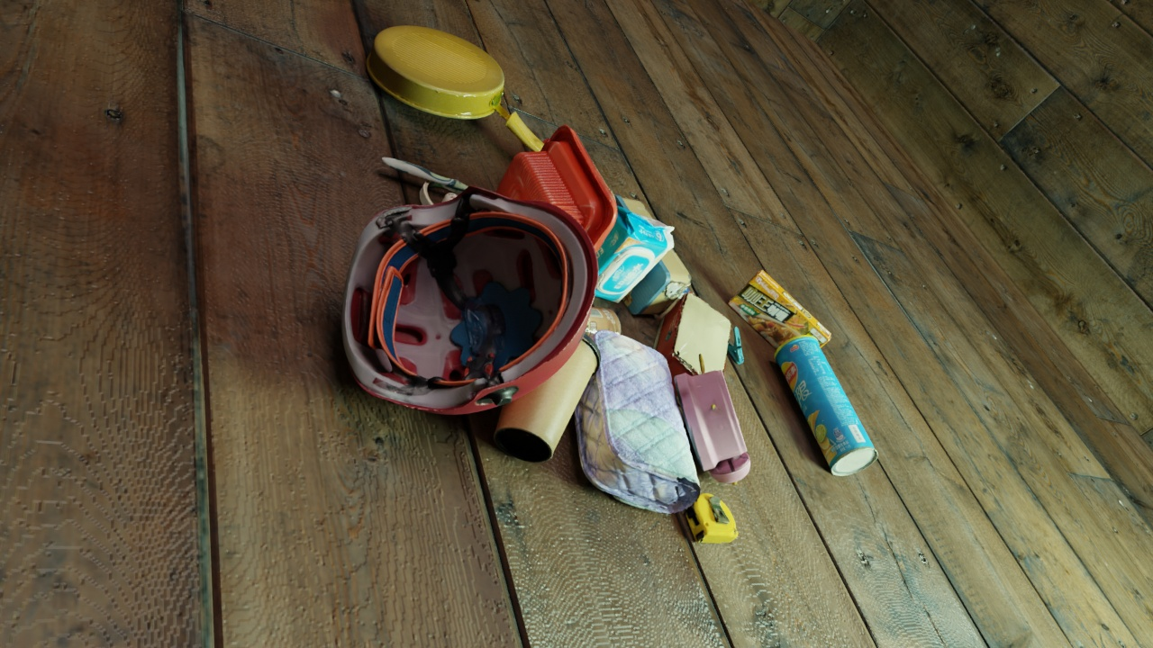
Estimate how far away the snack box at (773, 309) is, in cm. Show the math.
Edges: (750, 279), (822, 347)
Real size parallel to the image plane ≈ 15.8 cm
Size in the image = sqrt((822 - 750)^2 + (347 - 279)^2) = 99 px
Focal length ≈ 830 px
Distance from the camera = focal length * real size / size in the image = 830 * 15.8 / 99 = 132.5 cm
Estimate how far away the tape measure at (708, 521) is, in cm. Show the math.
Edges: (686, 518), (734, 518)
Real size parallel to the image plane ≈ 5.3 cm
Size in the image = 734 - 686 = 48 px
Distance from the camera = focal length * real size / size in the image = 830 * 5.3 / 48 = 91.6 cm
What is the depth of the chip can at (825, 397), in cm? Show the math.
Edges: (792, 339), (858, 471)
Real size parallel to the image plane ≈ 21.9 cm
Size in the image = sqrt((858 - 792)^2 + (471 - 339)^2) = 148 px
Distance from the camera = focal length * real size / size in the image = 830 * 21.9 / 148 = 122.8 cm
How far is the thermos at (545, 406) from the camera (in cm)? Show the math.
Edges: (583, 336), (520, 459)
Real size parallel to the image plane ≈ 14.3 cm
Size in the image = sqrt((583 - 520)^2 + (459 - 336)^2) = 138 px
Distance from the camera = focal length * real size / size in the image = 830 * 14.3 / 138 = 86.0 cm
